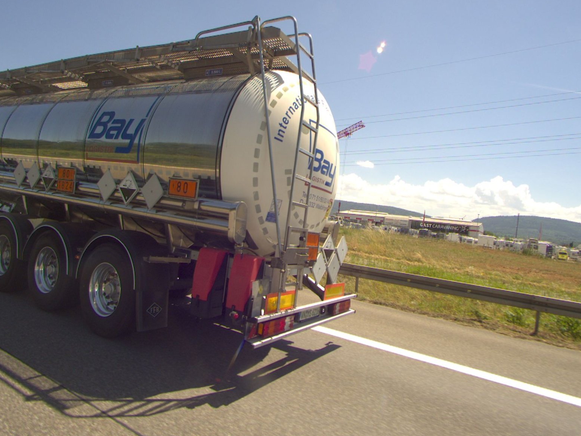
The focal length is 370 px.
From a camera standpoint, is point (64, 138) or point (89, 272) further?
point (64, 138)

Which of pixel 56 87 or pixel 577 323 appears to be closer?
pixel 56 87

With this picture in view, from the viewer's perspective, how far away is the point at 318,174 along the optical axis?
3180 mm

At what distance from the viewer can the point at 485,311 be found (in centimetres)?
1034

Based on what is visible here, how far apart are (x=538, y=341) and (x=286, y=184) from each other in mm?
6559

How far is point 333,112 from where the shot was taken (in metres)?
3.22

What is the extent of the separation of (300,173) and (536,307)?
7.01m

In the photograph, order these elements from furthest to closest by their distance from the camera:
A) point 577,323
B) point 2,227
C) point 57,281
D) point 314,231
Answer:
1. point 577,323
2. point 2,227
3. point 57,281
4. point 314,231

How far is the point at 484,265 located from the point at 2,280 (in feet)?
58.9

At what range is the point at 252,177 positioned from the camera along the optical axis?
3.48 metres

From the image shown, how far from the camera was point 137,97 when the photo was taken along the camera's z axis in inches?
216

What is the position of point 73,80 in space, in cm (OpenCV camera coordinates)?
(-366, -223, 629)

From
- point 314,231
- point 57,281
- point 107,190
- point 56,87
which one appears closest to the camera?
point 314,231

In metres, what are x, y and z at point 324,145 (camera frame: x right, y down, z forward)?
(0.29, -0.60, 3.18)

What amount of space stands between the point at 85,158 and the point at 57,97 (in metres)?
1.71

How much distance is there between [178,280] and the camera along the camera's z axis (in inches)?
139

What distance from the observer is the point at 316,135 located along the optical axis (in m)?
3.18

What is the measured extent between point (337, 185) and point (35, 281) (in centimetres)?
459

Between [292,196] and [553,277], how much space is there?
54.2 feet

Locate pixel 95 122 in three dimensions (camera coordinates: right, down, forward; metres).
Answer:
(-2.46, -1.16, 4.68)

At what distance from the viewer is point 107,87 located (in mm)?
5663

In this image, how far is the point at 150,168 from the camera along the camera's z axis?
4.34 m

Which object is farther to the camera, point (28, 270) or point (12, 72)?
point (12, 72)
